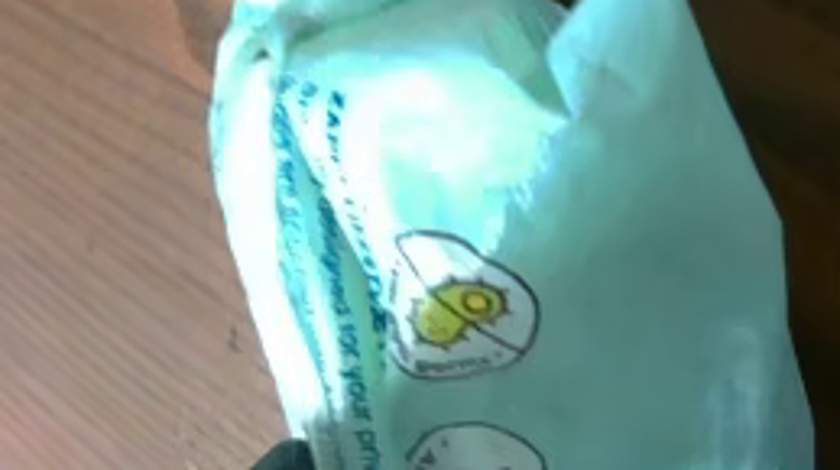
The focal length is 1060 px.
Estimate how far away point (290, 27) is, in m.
0.08
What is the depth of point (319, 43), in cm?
7.5
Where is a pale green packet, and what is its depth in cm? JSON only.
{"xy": [504, 228], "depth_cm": 7.2}
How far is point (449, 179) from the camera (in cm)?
7.2
